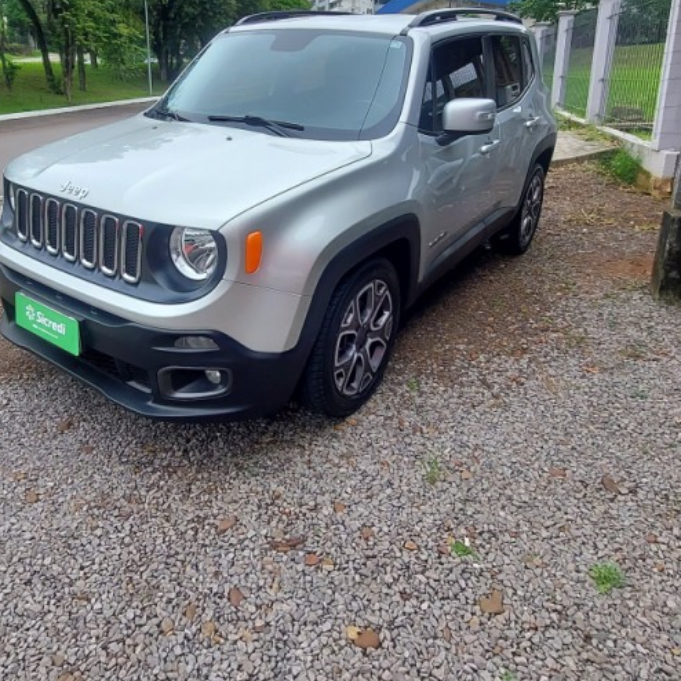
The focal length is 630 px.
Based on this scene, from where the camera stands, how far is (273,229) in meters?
2.41

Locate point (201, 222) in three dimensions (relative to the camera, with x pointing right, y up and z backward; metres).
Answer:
(-0.52, 0.44, -2.29)

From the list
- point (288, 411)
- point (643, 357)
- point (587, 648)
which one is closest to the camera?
point (587, 648)

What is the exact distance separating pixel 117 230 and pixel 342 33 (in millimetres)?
1965

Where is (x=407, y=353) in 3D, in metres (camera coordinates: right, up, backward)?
(0.39, -0.06, -3.92)

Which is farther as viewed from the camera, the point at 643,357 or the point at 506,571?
the point at 643,357

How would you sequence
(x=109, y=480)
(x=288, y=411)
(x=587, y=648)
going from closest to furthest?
1. (x=587, y=648)
2. (x=109, y=480)
3. (x=288, y=411)

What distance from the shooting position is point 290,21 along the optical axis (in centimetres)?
387

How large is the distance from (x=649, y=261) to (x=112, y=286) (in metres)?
4.72

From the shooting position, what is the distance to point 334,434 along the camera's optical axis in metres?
3.12

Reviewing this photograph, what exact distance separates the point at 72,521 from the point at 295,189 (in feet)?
5.24

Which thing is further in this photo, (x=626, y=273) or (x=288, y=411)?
(x=626, y=273)

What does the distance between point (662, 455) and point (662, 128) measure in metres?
6.41

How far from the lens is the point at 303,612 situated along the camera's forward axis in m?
2.24

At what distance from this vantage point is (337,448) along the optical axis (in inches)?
119

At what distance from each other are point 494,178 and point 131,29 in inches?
1106

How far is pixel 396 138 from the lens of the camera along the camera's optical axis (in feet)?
10.1

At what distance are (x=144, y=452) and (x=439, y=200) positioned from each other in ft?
6.71

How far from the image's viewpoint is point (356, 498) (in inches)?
108

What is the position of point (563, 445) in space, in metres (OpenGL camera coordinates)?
(1.01, -0.47, -3.14)

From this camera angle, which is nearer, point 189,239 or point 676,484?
point 189,239

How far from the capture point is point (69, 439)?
297 cm

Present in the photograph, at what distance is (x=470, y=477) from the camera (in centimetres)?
289
